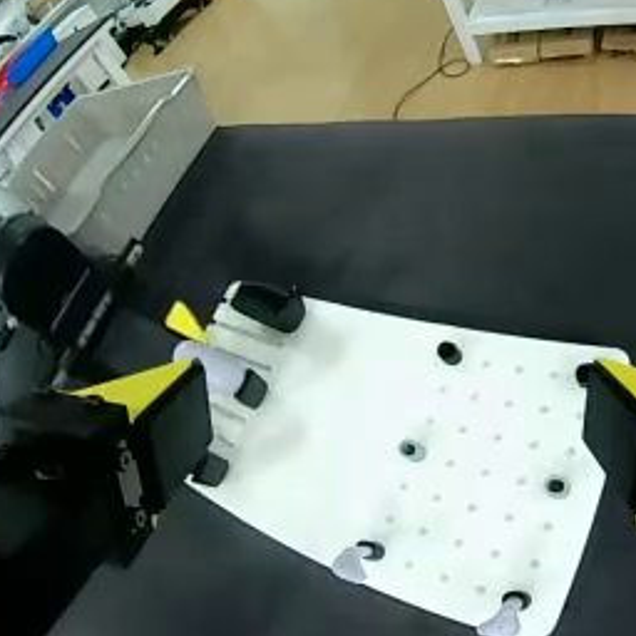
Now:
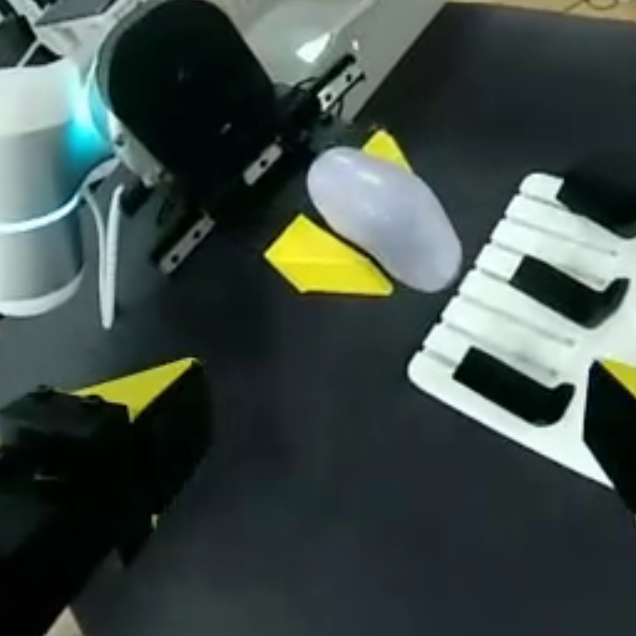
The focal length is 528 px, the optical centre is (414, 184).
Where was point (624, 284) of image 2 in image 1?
[251, 373]
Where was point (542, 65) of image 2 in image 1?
[267, 180]
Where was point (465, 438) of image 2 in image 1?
[182, 497]
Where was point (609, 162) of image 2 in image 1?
[296, 264]
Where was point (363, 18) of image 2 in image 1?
[127, 163]
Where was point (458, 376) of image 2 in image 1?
hidden
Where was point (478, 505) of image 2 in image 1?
[190, 548]
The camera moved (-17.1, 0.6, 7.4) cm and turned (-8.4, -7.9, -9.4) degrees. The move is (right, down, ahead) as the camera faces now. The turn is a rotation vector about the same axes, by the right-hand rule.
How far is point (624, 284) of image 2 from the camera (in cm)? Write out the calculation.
In image 1: (251, 373)
Lens distortion: too large to triangulate
Depth by eye ≈ 23.8 cm
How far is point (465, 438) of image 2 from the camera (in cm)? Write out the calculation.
In image 1: (182, 497)
Lens distortion: too large to triangulate
Depth by eye ≈ 25.8 cm
